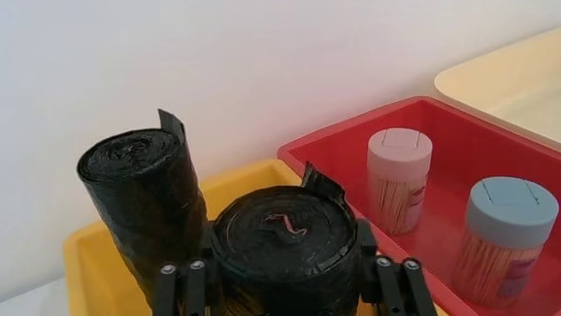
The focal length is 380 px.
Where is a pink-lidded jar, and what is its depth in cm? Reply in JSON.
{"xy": [399, 151], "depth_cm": 30.4}
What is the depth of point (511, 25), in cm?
49.9
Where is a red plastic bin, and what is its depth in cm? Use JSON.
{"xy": [466, 144], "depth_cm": 37.3}
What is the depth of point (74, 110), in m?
0.282
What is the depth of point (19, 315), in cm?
30.6
